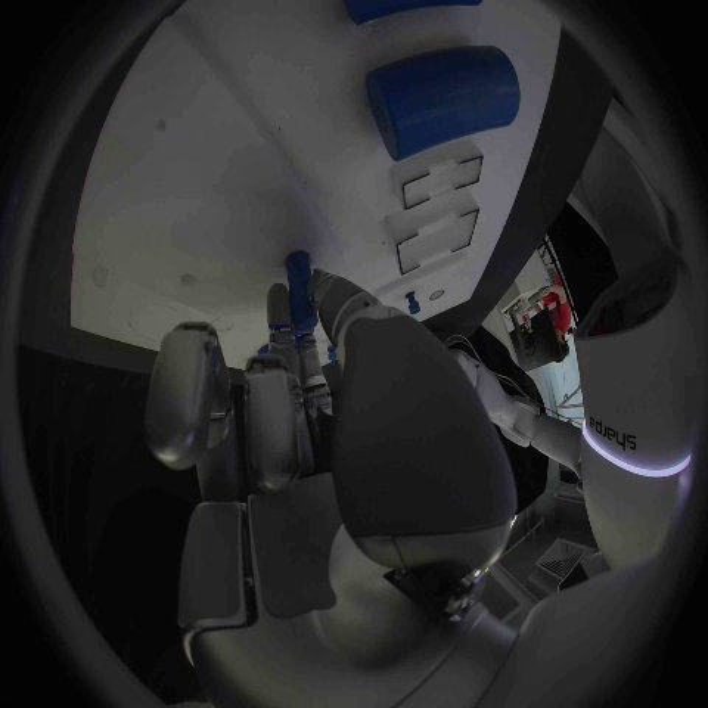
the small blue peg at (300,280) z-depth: 118 millimetres
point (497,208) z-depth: 138 millimetres
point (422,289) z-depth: 227 millimetres
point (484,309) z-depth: 433 millimetres
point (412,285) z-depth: 210 millimetres
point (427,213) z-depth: 115 millimetres
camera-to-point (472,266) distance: 222 millimetres
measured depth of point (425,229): 124 millimetres
